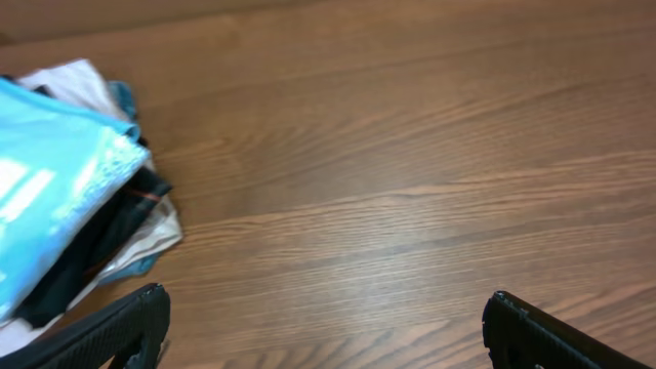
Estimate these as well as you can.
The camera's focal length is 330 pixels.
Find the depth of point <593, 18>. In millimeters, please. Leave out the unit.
542
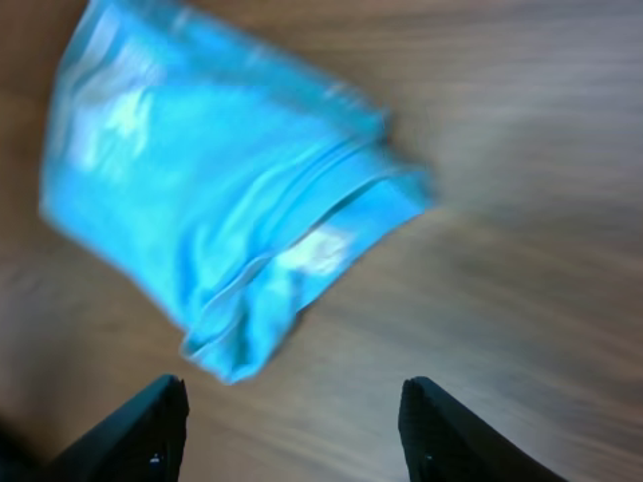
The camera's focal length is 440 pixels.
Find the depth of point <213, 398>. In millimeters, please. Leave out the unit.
322
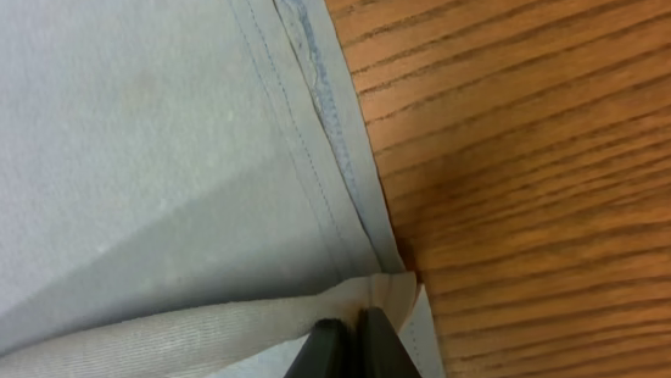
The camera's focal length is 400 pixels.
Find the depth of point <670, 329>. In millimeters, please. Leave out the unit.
137
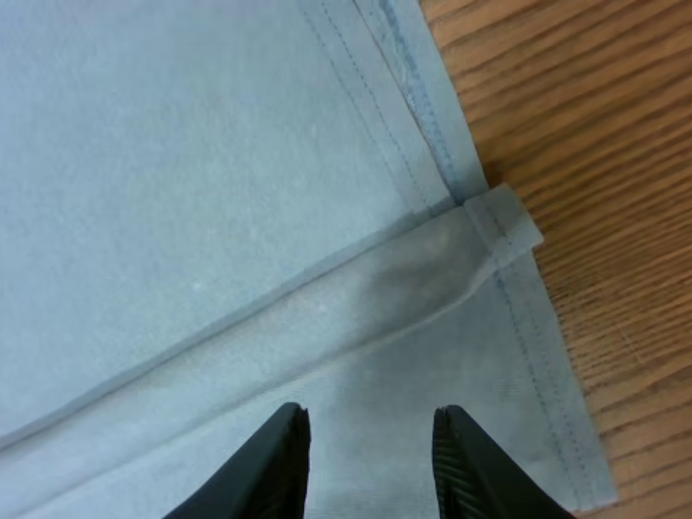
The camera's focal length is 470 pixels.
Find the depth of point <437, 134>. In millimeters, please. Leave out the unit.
155
